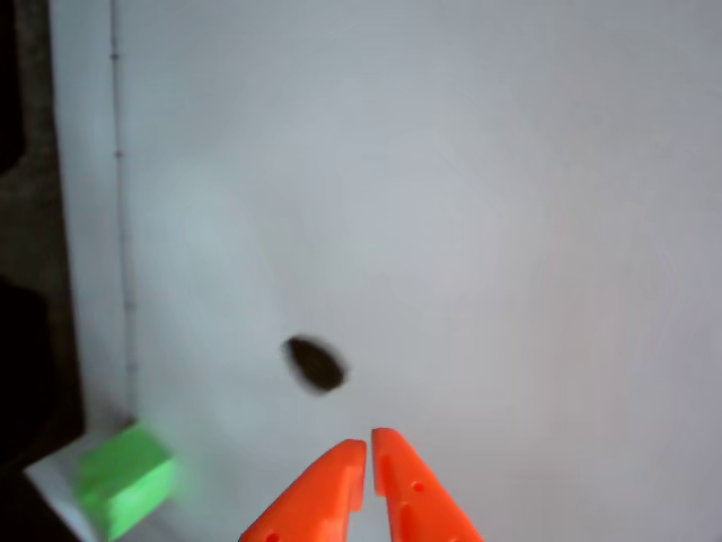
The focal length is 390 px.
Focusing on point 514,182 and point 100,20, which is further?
point 100,20

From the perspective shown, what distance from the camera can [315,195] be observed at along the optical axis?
0.401 ft

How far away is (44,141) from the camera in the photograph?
0.170 meters

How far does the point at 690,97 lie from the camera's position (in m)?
0.076

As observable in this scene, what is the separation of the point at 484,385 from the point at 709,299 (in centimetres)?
5.6

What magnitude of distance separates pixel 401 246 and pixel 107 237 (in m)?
0.141

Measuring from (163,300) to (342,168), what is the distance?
10.6cm

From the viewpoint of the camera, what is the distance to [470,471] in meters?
0.122

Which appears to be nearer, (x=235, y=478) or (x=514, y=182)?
(x=514, y=182)

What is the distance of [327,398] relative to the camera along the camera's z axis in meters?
0.141

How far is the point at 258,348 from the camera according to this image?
0.495 feet

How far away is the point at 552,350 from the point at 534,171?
4.6 cm

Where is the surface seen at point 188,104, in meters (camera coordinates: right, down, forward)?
(-0.059, -0.060, 0.137)

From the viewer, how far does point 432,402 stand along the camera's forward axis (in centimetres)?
12.2

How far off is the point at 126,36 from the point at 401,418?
167mm

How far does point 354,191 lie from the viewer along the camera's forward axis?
0.116 meters

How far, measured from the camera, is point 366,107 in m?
0.108

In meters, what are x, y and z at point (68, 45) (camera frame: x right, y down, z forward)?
(-0.120, -0.095, 0.159)

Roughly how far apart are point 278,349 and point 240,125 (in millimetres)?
79

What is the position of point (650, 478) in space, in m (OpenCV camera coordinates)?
(0.074, 0.051, 0.099)

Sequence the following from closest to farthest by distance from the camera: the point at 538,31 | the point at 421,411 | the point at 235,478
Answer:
the point at 538,31
the point at 421,411
the point at 235,478

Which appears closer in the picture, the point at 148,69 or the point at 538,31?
the point at 538,31

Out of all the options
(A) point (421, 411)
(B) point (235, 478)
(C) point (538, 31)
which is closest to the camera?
(C) point (538, 31)
